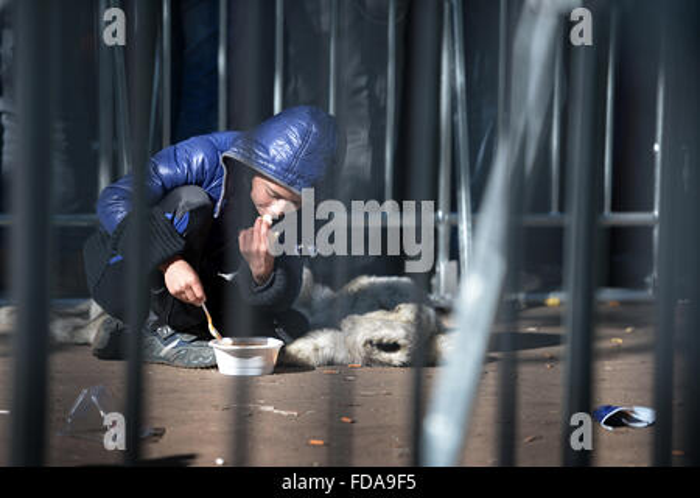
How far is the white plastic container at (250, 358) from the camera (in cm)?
1348.7
